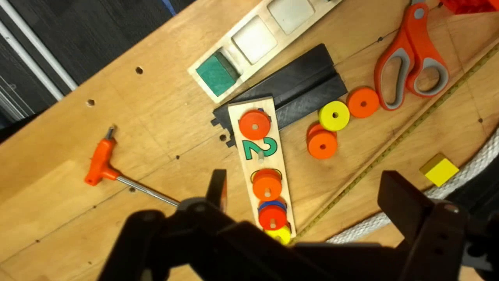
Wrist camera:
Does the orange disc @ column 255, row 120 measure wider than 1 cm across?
yes
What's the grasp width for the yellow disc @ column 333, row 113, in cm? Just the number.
4
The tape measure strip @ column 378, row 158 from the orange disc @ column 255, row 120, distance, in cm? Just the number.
17
